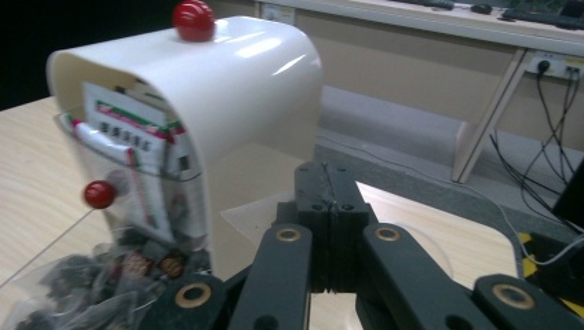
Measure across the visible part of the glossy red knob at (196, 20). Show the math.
Real span ≈ 2.5 cm
Edges: (172, 20), (214, 20)
Apparent span = 214 - 172 = 42 px
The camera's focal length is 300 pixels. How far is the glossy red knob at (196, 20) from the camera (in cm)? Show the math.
Distance from the camera = focal length × real span / apparent span = 300 × 2.5 / 42 = 17.9 cm
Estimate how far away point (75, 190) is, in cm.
37.4
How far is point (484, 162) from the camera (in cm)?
166.6
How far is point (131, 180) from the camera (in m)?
0.17
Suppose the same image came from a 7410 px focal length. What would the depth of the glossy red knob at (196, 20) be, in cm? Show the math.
Distance from the camera = focal length × real span / apparent span = 7410 × 2.5 / 42 = 441.1 cm
